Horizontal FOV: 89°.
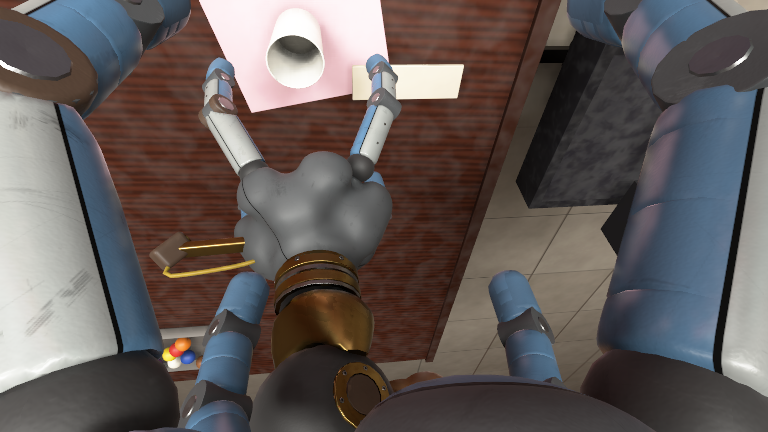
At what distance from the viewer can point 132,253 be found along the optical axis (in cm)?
6.3

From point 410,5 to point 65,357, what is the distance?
608 millimetres

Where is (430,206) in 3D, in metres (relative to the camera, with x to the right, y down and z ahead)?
(0.105, -0.021, 0.885)

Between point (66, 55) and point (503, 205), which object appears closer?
point (66, 55)

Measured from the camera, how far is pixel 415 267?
1.063 metres

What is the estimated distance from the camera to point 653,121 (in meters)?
1.045

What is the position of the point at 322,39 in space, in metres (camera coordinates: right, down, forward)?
(-0.091, -0.261, 0.580)

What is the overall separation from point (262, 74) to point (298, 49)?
0.075 m

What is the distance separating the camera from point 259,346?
1315 millimetres

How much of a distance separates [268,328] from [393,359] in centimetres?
53.7

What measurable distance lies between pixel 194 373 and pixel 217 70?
4.596 ft

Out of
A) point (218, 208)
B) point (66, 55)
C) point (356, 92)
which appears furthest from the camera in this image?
point (218, 208)

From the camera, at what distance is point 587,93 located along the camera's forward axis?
0.956 m

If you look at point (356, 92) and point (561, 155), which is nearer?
point (356, 92)

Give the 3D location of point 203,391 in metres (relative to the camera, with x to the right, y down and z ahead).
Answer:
(-0.070, 0.068, 0.153)

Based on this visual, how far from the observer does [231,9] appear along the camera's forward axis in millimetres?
536

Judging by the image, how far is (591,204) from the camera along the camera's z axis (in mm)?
1278

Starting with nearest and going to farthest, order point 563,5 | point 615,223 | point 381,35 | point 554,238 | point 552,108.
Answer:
point 381,35 → point 552,108 → point 615,223 → point 563,5 → point 554,238

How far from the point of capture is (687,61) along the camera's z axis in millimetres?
73

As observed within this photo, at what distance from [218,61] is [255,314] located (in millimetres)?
252

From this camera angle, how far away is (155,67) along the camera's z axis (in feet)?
1.925

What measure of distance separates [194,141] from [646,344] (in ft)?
2.465

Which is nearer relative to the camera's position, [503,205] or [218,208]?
[218,208]
